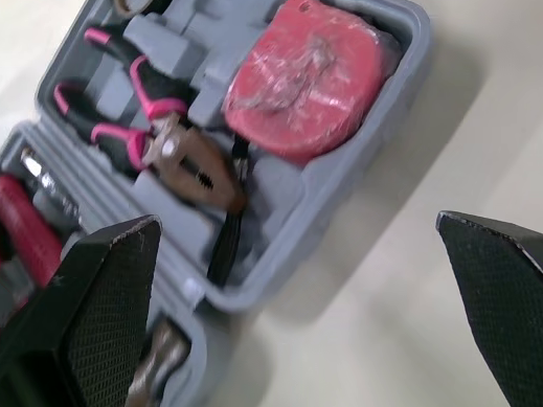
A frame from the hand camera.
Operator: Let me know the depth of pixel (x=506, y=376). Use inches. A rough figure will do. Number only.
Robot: 3
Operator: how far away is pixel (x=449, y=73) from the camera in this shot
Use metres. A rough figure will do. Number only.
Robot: 0.14
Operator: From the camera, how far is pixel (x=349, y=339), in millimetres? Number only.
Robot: 138
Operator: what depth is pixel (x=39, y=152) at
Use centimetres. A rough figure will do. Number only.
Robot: 24
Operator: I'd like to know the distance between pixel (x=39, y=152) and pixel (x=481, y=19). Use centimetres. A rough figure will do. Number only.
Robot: 23
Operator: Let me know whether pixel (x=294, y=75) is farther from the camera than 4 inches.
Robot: yes
